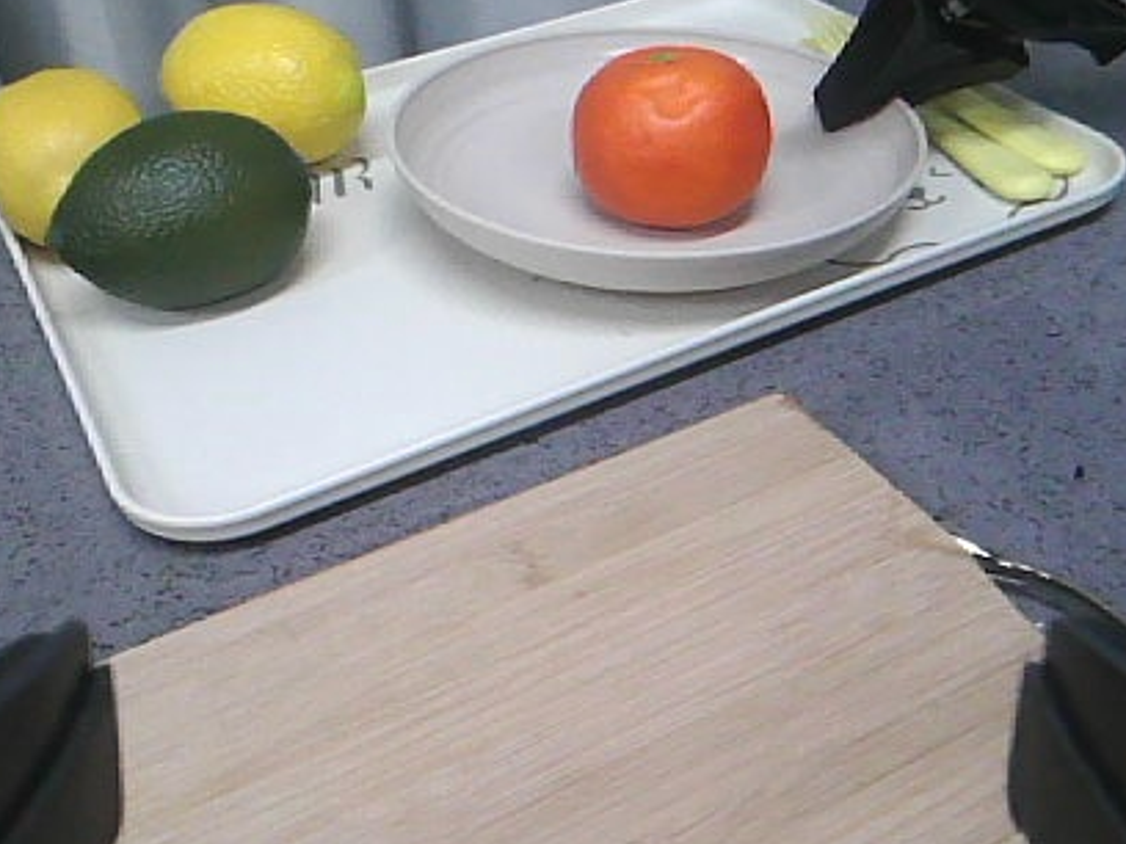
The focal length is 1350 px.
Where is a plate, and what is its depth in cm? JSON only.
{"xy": [484, 128], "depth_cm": 56.8}
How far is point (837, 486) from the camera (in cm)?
36.2
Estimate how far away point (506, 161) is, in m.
0.556
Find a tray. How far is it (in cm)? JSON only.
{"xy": [404, 348], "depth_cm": 45.1}
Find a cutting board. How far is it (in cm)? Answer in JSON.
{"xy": [580, 804], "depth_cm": 28.8}
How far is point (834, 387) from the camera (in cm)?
42.2
